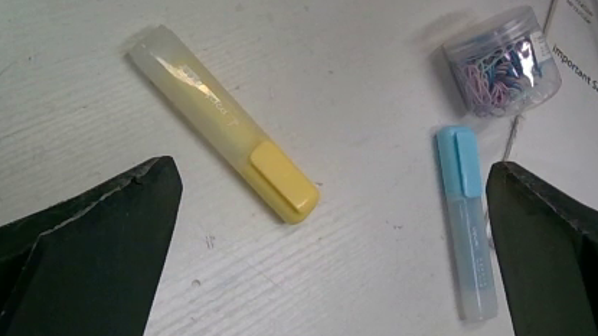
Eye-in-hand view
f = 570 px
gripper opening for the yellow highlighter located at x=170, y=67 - 0.9 inches
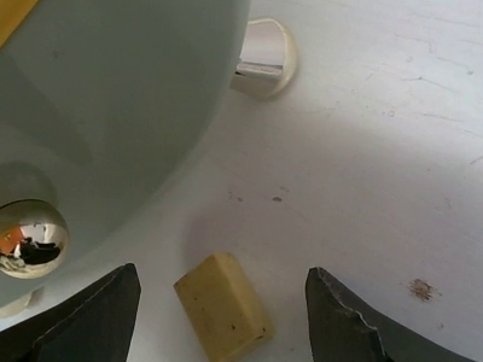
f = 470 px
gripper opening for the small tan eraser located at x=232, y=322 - 0.9 inches
